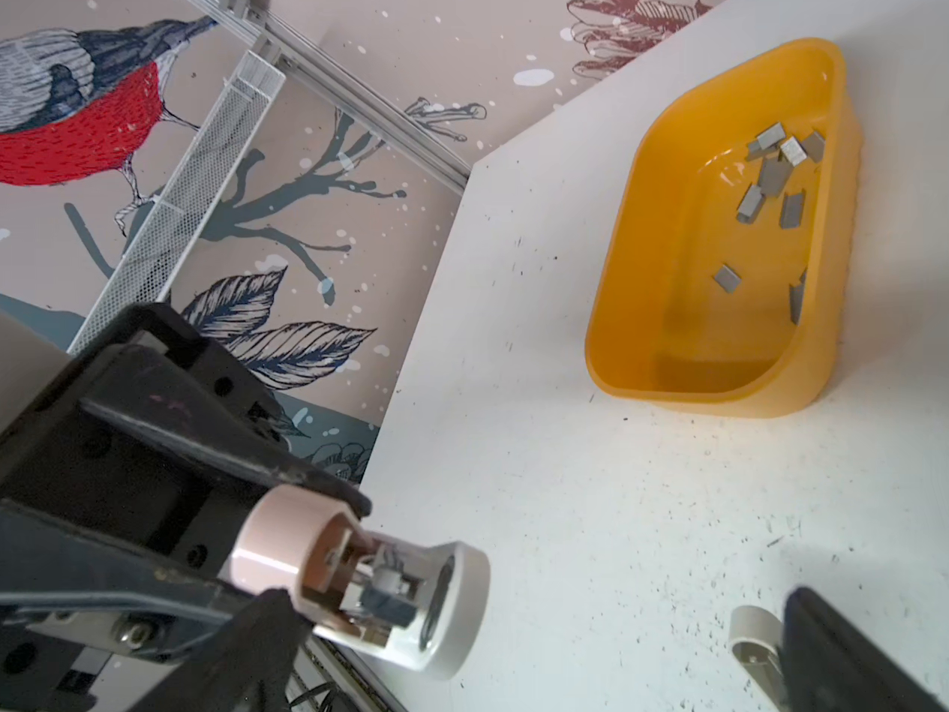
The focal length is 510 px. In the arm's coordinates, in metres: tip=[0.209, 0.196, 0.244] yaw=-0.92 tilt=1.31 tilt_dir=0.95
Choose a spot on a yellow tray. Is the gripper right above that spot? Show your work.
Yellow tray: pixel (697, 348)
Going straight down, the gripper lands at: (937, 706)
Error right in the image ≈ -0.059 m
Error up in the image ≈ 0.210 m
Image right, in the arm's axes = (cos(yaw), sin(yaw)) = (cos(-0.92), sin(-0.92)) = (0.606, -0.796)
Image up, in the arm's axes = (-sin(yaw), cos(yaw)) = (0.796, 0.606)
Move = error right * image right + error up * image up = -0.059 * (0.606, -0.796) + 0.210 * (0.796, 0.606) = (0.131, 0.174) m
Target = tip + move = (0.209, 0.196) + (0.131, 0.174) = (0.340, 0.370) m
Distance to move = sqrt(0.131^2 + 0.174^2) = 0.218 m
Lined up (within 0.02 m)? 0.218 >= 0.02, so no
